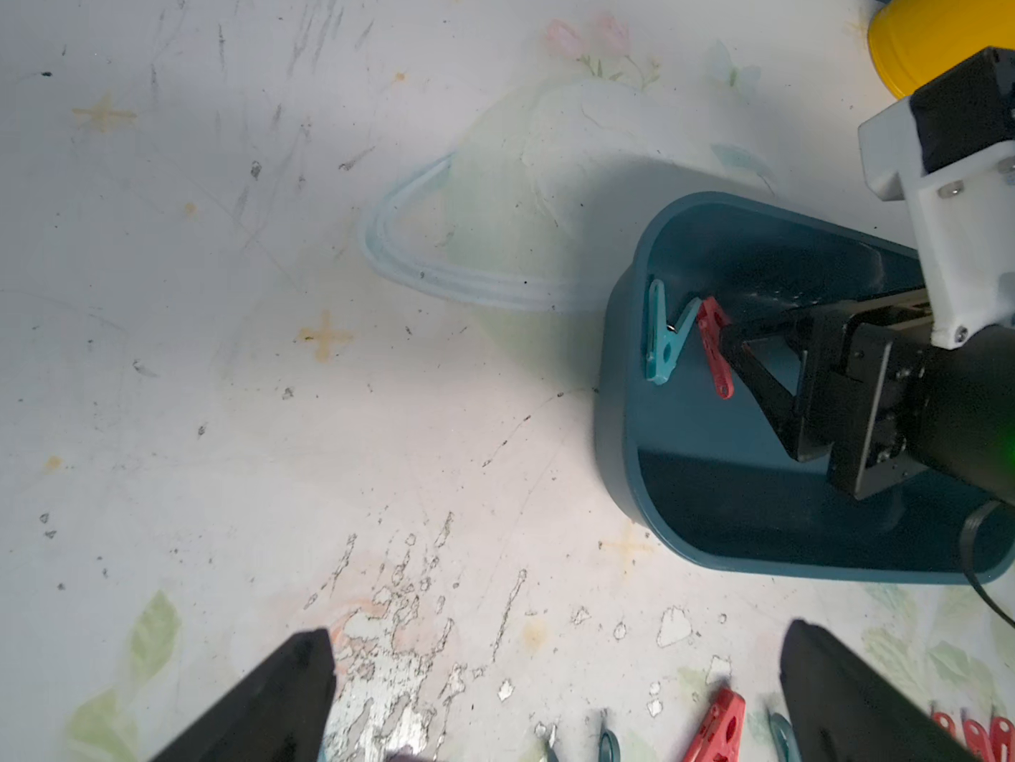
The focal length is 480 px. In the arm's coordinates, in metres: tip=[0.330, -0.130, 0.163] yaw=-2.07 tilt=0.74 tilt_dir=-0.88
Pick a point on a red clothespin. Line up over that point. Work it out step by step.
Red clothespin: pixel (712, 318)
Going straight down, the gripper lands at: (458, 530)
Offset right in the image ≈ 0.141 m
Offset up in the image ≈ 0.107 m
Image right, in the arm's axes = (cos(yaw), sin(yaw)) = (cos(-2.07), sin(-2.07)) = (-0.479, -0.878)
Image up, in the arm's axes = (-sin(yaw), cos(yaw)) = (0.878, -0.479)
Move = offset right × image right + offset up × image up = 0.141 × (-0.479, -0.878) + 0.107 × (0.878, -0.479) = (0.026, -0.175) m
Target = tip + move = (0.330, -0.130) + (0.026, -0.175) = (0.356, -0.305) m
Distance to move = √(0.026² + (-0.175)²) = 0.177 m
Lined up already (within 0.02 m)? 0.177 ≥ 0.02, so no
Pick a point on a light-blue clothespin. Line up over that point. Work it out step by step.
Light-blue clothespin: pixel (664, 339)
Going straight down, the gripper lands at: (458, 530)
Offset right in the image ≈ 0.103 m
Offset up in the image ≈ 0.091 m
Image right, in the arm's axes = (cos(yaw), sin(yaw)) = (cos(-2.07), sin(-2.07)) = (-0.479, -0.878)
Image up, in the arm's axes = (-sin(yaw), cos(yaw)) = (0.878, -0.479)
Move = offset right × image right + offset up × image up = 0.103 × (-0.479, -0.878) + 0.091 × (0.878, -0.479) = (0.031, -0.134) m
Target = tip + move = (0.330, -0.130) + (0.031, -0.134) = (0.361, -0.264) m
Distance to move = √(0.031² + (-0.134)²) = 0.138 m
Lined up already (within 0.02 m)? 0.138 ≥ 0.02, so no
